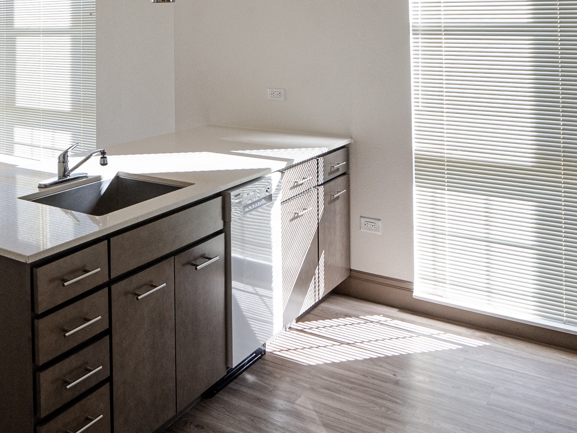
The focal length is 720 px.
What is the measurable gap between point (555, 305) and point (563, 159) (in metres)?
0.71

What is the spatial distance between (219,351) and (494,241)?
66.1 inches

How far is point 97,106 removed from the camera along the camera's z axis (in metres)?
5.49

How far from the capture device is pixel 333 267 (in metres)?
4.00

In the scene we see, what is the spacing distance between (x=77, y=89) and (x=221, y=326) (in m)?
3.44

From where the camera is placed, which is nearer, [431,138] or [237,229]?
[237,229]

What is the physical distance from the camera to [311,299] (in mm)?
3799

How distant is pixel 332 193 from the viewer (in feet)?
12.8

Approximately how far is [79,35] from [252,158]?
2953mm

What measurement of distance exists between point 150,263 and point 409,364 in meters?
1.57

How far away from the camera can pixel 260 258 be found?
3.19 metres

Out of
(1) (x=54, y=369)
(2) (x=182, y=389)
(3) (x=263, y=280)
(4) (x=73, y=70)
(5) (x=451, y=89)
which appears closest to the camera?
(1) (x=54, y=369)

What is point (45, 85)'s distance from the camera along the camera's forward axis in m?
5.87

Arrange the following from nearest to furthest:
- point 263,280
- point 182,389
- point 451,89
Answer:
point 182,389 → point 263,280 → point 451,89

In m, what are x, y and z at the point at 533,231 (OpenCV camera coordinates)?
(1.19, 0.07, 3.78)

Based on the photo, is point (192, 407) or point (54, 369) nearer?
point (54, 369)

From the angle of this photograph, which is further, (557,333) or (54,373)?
(557,333)

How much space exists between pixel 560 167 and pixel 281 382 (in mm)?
1701

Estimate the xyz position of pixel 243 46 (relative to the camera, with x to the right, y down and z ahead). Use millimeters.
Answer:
(-284, -1036, 4353)

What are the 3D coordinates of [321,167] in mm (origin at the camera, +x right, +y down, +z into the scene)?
(155, -255, 3729)

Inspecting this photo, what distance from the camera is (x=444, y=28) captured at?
3838mm

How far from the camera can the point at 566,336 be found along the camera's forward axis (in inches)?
147

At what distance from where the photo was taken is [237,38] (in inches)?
172
